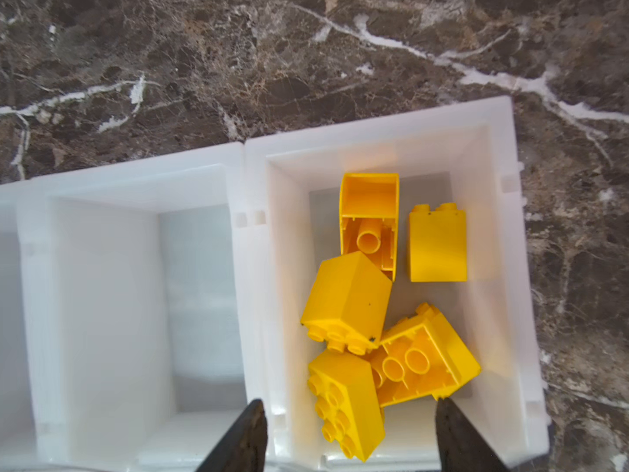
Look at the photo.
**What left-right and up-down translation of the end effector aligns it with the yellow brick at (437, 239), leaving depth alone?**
Right by 2.0 in and up by 0.7 in.

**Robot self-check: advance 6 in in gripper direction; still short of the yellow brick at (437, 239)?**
No.

